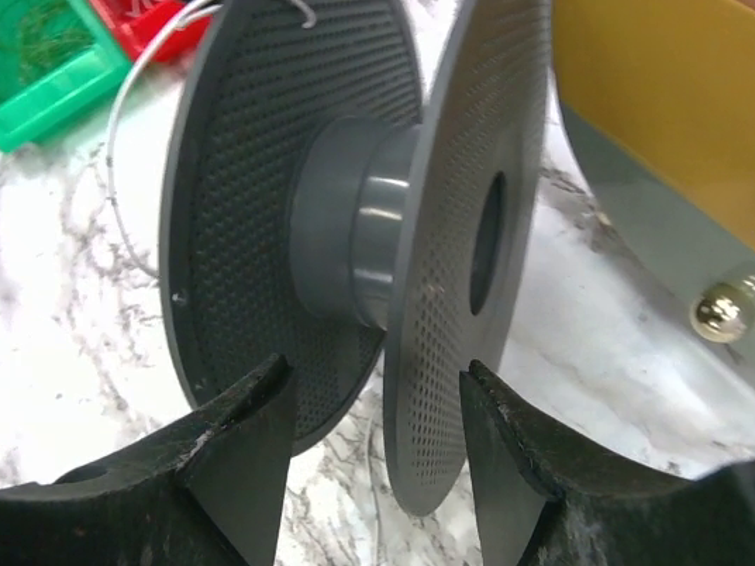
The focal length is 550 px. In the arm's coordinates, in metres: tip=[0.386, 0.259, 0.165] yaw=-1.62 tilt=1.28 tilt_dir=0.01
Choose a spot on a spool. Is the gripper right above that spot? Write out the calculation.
Spool: pixel (341, 221)
Where the gripper would land: (450, 452)
Gap right in the image ~ -0.013 m
Gap up in the image ~ 0.052 m
Image right, in the arm's axes = (cos(yaw), sin(yaw)) = (cos(-1.62), sin(-1.62)) = (-0.049, -0.999)
Image up, in the arm's axes = (-sin(yaw), cos(yaw)) = (0.999, -0.049)
Move = gap right * image right + gap up * image up = -0.013 * (-0.049, -0.999) + 0.052 * (0.999, -0.049) = (0.053, 0.010) m
Target = tip + move = (0.386, 0.259) + (0.053, 0.010) = (0.439, 0.269) m
Distance to move = sqrt(0.053**2 + 0.010**2) = 0.054 m
Lined up (within 0.02 m)? 0.054 >= 0.02, so no
